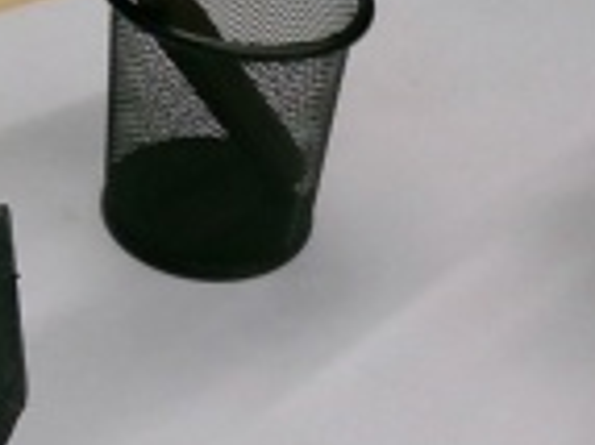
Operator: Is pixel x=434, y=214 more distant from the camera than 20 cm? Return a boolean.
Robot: True
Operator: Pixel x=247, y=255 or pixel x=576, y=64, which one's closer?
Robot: Pixel x=247, y=255, it seems.
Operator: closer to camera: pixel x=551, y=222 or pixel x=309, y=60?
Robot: It's pixel x=309, y=60.
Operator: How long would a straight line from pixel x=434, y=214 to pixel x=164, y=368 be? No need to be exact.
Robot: roughly 14 cm
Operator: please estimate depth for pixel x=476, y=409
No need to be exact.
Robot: Approximately 31 cm.
